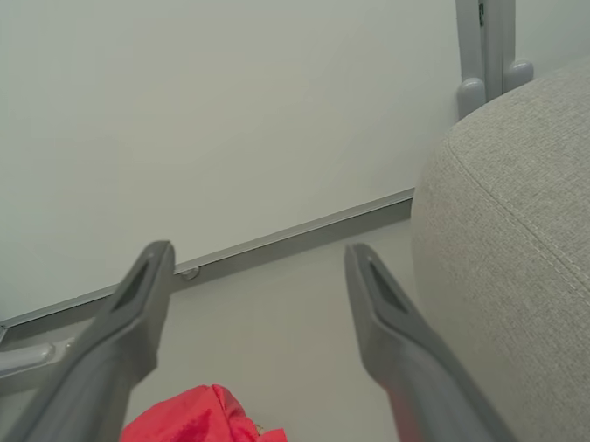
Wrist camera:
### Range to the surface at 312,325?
approx. 27.1 inches

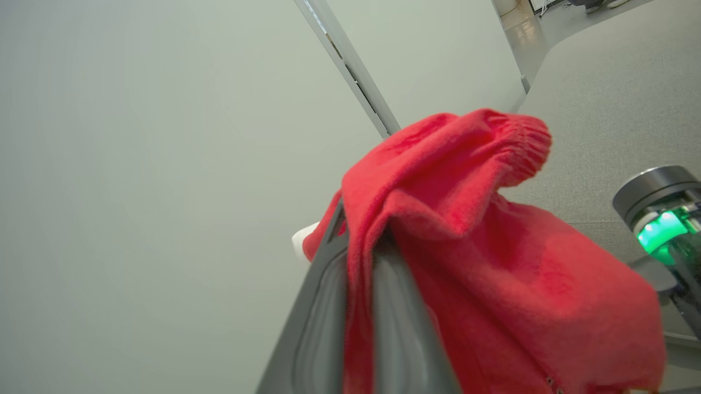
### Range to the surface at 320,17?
approx. 24.0 inches

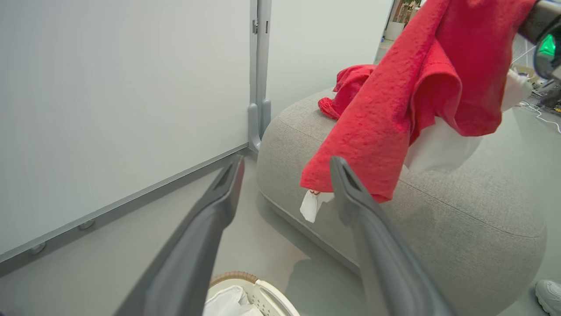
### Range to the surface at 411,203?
approx. 13.6 inches

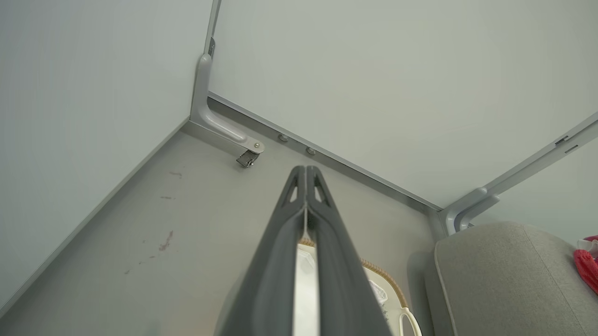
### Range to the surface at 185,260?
approx. 17.6 inches

